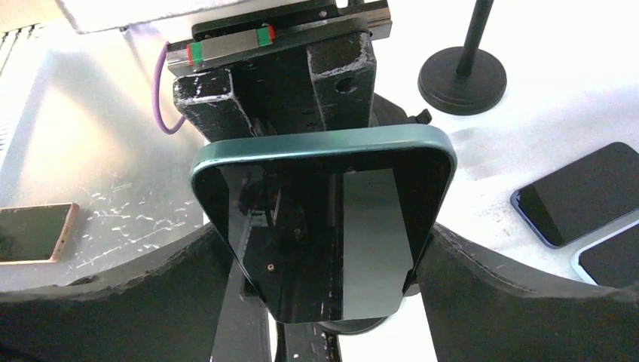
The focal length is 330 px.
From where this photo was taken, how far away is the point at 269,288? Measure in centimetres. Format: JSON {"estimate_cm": 14.1}
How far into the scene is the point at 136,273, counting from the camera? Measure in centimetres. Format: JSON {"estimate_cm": 8.2}
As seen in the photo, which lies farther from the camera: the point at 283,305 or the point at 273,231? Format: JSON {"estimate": "point at 283,305"}
